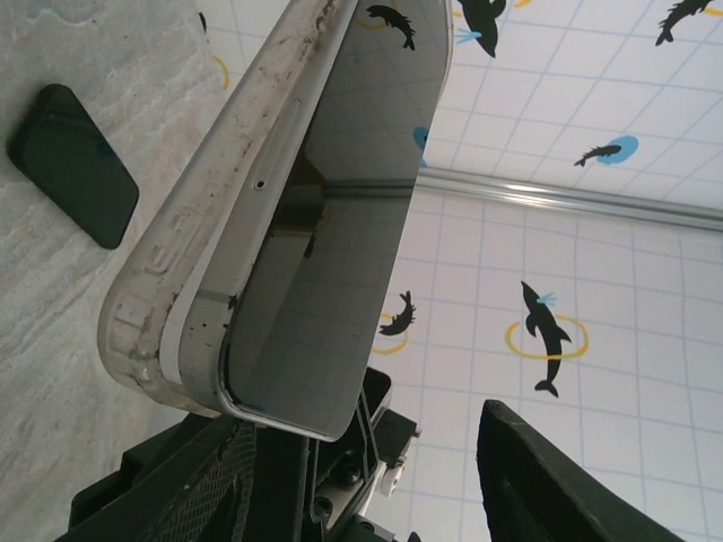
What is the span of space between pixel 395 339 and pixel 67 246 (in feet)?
1.544

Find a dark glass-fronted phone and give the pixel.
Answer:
(340, 216)

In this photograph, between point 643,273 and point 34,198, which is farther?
point 643,273

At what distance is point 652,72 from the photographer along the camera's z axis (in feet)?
1.805

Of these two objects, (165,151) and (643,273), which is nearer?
(165,151)

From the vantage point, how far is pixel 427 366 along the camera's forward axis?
2.273 ft

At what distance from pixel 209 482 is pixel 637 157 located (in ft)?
2.626

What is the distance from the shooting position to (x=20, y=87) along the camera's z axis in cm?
30.2

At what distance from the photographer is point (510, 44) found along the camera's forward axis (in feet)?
1.785

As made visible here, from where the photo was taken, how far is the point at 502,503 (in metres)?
0.081

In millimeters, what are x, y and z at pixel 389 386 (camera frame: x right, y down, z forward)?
(14, 56, 217)

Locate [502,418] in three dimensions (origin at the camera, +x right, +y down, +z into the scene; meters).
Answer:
(0.026, 0.027, 0.081)

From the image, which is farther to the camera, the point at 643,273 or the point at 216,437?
the point at 643,273

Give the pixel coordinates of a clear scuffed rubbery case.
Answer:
(216, 192)

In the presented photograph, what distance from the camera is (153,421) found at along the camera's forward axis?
0.588 meters

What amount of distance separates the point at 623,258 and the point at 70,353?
821 millimetres

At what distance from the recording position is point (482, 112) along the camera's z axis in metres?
0.652

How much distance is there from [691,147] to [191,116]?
71.6 centimetres

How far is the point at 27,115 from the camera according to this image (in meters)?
0.310
